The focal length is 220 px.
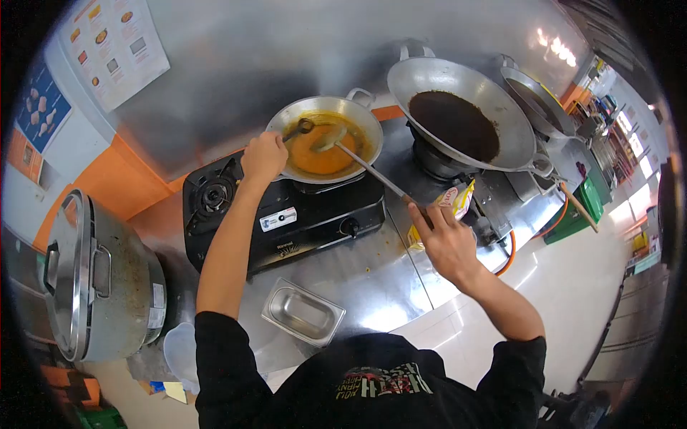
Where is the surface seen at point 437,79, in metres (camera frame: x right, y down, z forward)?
(0.347, -0.488, 0.633)

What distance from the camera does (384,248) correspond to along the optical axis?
0.615m

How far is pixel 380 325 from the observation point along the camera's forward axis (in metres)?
0.517

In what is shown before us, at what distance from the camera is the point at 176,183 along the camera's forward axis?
2.317ft

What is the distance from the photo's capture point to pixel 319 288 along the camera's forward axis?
1.861ft

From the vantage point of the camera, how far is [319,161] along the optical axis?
1.698 ft

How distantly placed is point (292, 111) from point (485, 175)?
70.6cm

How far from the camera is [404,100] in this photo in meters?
0.591

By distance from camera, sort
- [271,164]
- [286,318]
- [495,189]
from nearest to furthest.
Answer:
[271,164] < [286,318] < [495,189]

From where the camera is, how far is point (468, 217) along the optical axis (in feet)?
2.255

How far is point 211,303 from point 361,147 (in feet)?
1.595

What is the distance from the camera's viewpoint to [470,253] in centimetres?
27.7

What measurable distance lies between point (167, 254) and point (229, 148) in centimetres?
46.8

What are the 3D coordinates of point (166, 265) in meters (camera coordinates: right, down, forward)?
(-0.634, 0.187, 0.598)

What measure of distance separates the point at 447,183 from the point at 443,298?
405 millimetres

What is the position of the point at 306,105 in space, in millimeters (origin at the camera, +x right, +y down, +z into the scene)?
(-99, -311, 571)

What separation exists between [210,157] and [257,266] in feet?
1.646

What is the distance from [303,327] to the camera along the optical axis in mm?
499

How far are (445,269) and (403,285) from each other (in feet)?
0.999

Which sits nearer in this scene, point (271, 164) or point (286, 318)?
point (271, 164)

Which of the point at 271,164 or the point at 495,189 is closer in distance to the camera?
the point at 271,164

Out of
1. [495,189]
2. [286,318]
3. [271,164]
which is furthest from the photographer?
[495,189]
